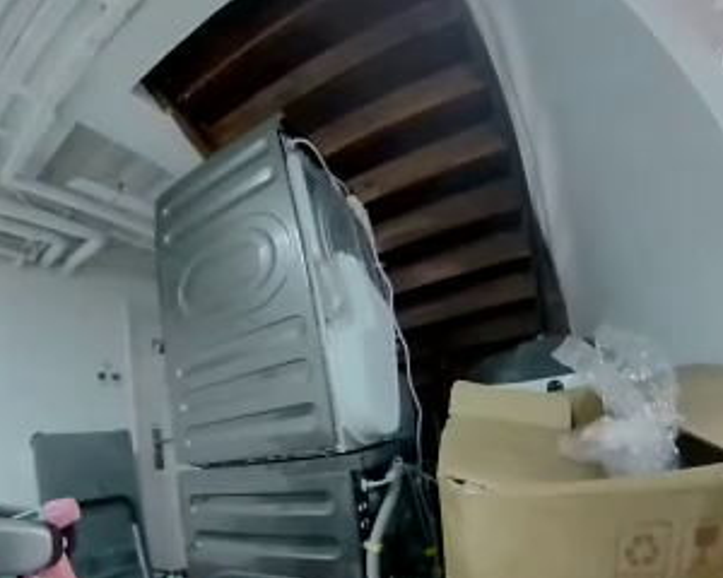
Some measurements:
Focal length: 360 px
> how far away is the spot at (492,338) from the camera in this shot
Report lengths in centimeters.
227.1
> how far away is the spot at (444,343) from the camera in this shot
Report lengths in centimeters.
235.3
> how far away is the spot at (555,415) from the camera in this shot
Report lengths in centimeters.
73.0
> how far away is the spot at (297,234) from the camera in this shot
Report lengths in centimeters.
81.3
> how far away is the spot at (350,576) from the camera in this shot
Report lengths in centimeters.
55.5
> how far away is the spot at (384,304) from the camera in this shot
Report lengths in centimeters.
99.0
